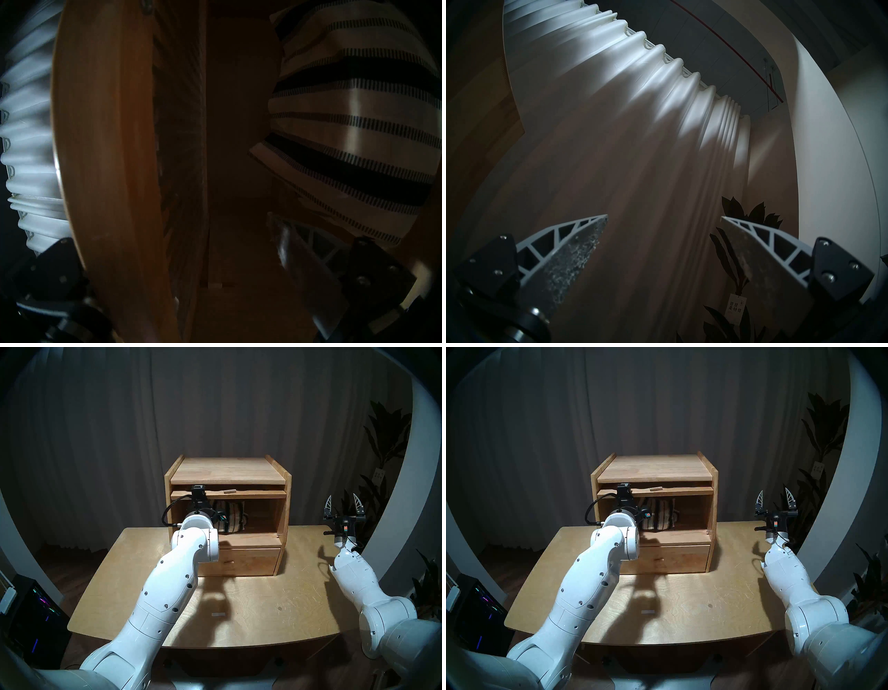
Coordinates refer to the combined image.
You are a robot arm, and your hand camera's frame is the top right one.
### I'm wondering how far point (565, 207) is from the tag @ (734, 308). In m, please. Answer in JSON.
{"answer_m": 0.89}

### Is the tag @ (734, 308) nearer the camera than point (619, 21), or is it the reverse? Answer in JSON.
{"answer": "tag @ (734, 308)"}

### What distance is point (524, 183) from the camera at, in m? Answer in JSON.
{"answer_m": 0.69}

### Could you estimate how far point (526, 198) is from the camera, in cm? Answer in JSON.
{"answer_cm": 68}

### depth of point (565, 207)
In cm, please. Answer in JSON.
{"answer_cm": 74}

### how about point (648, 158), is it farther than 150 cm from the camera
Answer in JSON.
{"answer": false}

